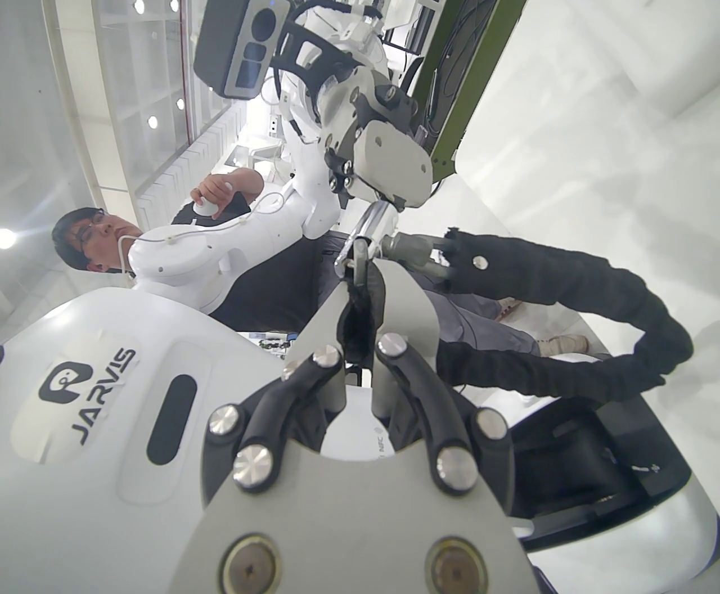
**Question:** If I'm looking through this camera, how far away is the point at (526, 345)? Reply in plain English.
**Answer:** 1030 millimetres from the camera.

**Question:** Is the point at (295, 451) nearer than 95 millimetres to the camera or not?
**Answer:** yes

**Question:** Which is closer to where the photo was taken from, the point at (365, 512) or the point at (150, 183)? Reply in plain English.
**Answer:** The point at (365, 512) is the nearer one.

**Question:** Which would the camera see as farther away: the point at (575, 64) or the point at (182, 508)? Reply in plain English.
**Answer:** The point at (575, 64), by depth.

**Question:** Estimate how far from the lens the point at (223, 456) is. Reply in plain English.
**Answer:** Looks like 63 millimetres.

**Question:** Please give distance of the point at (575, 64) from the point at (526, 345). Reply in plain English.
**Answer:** About 951 millimetres.

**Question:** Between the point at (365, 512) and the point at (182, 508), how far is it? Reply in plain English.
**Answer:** It comes to 223 millimetres.

